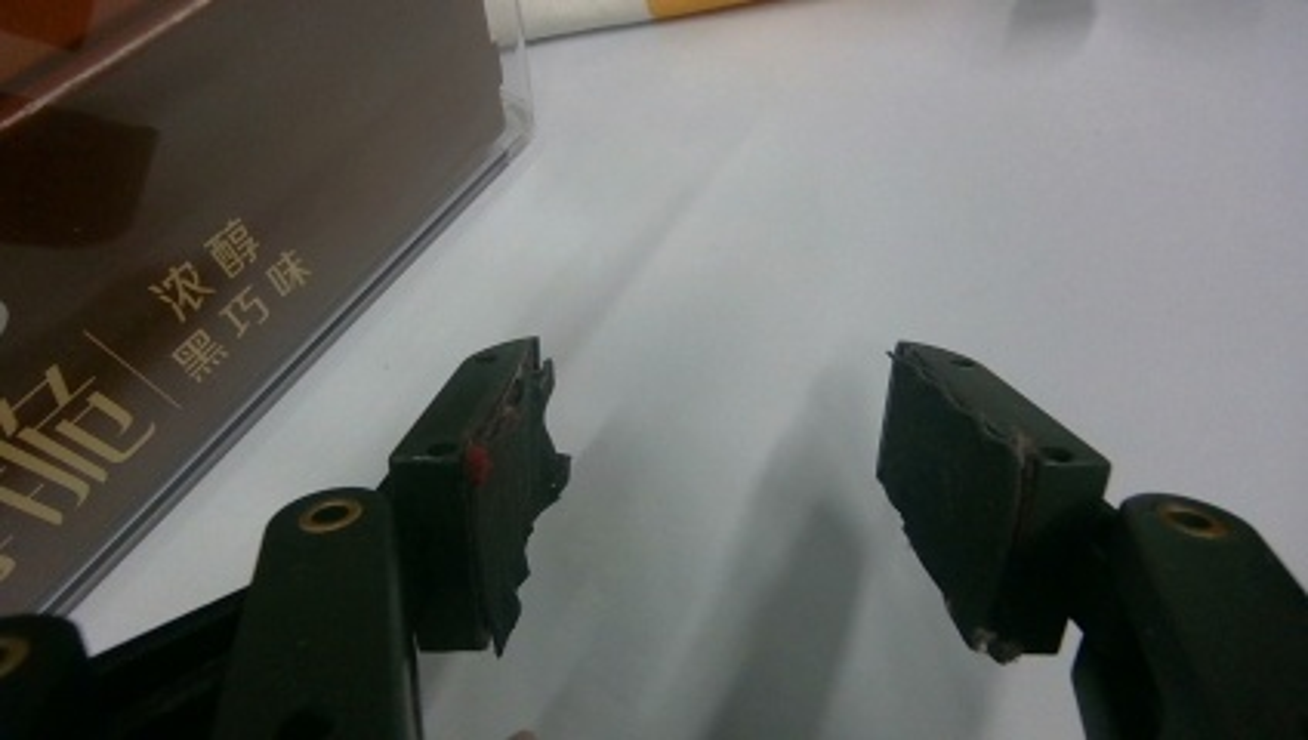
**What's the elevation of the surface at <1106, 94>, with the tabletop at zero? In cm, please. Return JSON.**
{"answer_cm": 0.0}

